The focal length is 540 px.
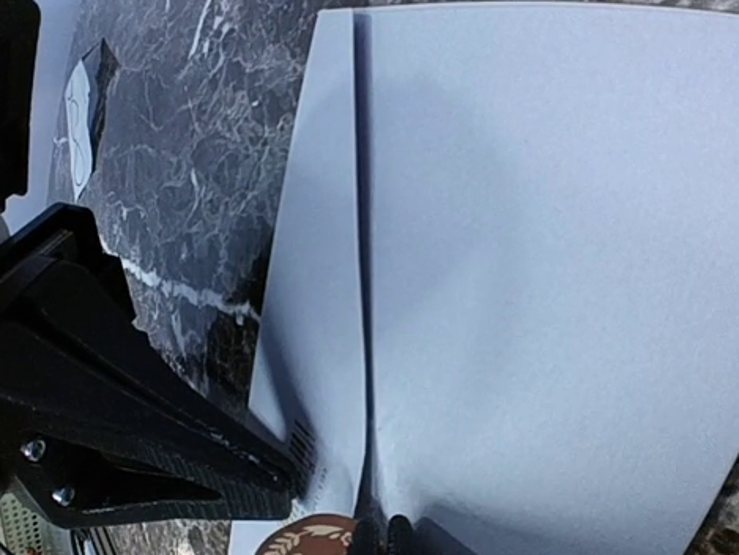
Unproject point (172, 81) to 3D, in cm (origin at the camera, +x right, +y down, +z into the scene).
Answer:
(-8.2, -8.1, 20.4)

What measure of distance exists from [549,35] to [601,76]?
0.01 m

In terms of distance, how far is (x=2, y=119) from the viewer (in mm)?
92

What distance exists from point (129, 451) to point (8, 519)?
81.0 centimetres

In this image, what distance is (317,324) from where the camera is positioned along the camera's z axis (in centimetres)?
11.9

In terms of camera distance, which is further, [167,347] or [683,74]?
[167,347]

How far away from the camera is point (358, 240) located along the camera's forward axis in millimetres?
109

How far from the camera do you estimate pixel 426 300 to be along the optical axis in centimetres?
9.5

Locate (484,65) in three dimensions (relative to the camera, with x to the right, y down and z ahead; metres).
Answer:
(0.019, -0.036, 0.085)

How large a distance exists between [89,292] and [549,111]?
11.1 centimetres

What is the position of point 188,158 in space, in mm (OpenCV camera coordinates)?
(-65, -42, 184)

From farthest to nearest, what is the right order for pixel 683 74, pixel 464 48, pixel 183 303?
pixel 183 303, pixel 464 48, pixel 683 74

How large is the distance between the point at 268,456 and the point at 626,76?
10.1 cm

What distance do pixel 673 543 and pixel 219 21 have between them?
0.629 feet

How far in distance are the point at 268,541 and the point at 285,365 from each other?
0.04 meters

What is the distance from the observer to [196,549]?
0.18 meters

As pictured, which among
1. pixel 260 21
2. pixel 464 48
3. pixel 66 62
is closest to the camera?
pixel 464 48

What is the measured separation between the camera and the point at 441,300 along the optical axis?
0.09 meters

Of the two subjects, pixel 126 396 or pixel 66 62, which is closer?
pixel 126 396

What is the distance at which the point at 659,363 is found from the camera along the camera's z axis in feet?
0.21

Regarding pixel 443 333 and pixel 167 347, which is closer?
pixel 443 333

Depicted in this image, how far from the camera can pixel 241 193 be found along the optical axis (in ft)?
0.49

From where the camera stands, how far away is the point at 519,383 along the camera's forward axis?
0.261ft
